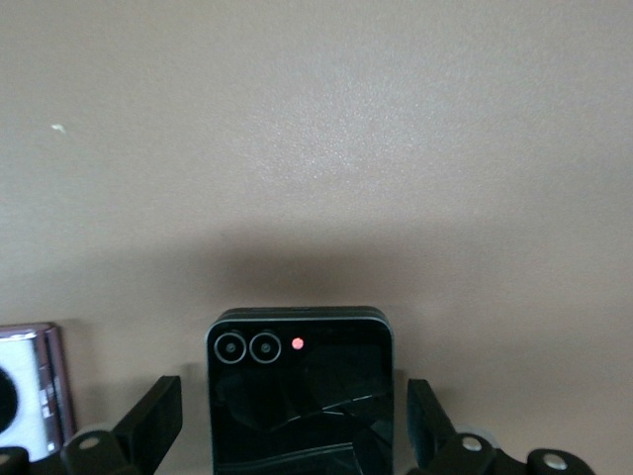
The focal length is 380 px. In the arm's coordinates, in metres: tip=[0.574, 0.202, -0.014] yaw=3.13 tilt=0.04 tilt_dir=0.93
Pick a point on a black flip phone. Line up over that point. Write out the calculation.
Black flip phone: at (302, 376)
Spot straight below the gripper: (295, 386)
Offset right in the picture: about 0.005 m
Offset up in the picture: about 0.013 m
Picture right, in the arm's axes = (cos(yaw), sin(yaw)) = (cos(3.13), sin(3.13)) = (-1.000, 0.012)
Picture up, in the arm's axes = (-sin(yaw), cos(yaw)) = (-0.012, -1.000)
Move = offset right * picture right + offset up * picture up = 0.005 * (-1.000, 0.012) + 0.013 * (-0.012, -1.000) = (-0.005, -0.013) m
Target = tip + move = (0.574, 0.202) + (-0.005, -0.013) = (0.569, 0.189) m
Distance to move = sqrt((-0.005)^2 + (-0.013)^2) = 0.014 m
Lined up already (within 0.02 m)? 0.014 < 0.02, so yes
